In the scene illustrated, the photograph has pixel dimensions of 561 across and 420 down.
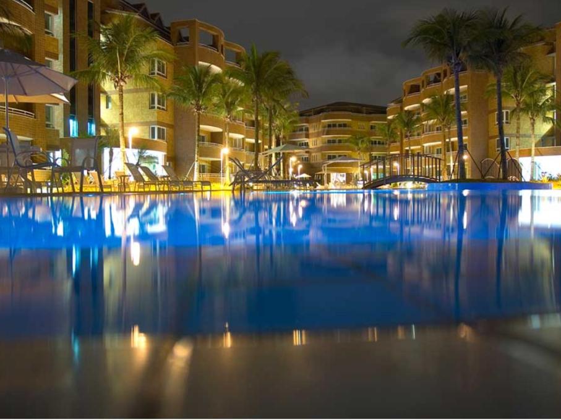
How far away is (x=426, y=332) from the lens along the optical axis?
3.77 ft

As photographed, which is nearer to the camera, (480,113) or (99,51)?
(99,51)

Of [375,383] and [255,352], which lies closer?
[375,383]

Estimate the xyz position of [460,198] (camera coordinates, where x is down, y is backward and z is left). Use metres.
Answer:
(-0.26, -11.24, -4.10)

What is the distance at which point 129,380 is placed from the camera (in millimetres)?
907

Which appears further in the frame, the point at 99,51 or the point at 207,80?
the point at 207,80

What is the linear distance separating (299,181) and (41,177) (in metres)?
12.6

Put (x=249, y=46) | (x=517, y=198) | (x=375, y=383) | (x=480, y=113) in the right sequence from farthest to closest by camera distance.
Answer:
(x=480, y=113), (x=249, y=46), (x=517, y=198), (x=375, y=383)

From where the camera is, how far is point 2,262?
7.59 ft

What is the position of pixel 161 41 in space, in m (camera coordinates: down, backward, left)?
(-12.38, -36.81, 8.76)

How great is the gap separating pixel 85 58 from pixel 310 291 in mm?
34464

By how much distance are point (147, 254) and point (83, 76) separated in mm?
25810

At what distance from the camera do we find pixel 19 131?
2183 cm

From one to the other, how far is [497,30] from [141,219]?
22.7 meters

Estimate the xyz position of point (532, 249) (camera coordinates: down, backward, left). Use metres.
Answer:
(0.21, -2.59, -1.32)

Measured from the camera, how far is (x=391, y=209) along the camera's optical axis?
6880mm

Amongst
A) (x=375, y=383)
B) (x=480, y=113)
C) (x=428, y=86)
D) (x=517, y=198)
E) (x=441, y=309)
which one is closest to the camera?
(x=375, y=383)

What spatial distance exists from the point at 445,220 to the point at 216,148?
1493 inches

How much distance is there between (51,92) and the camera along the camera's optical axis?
11.7m

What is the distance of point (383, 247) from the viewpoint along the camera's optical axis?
109 inches

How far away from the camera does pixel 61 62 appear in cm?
2990

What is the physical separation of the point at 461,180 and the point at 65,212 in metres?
19.5

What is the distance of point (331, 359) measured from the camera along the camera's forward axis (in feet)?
3.27
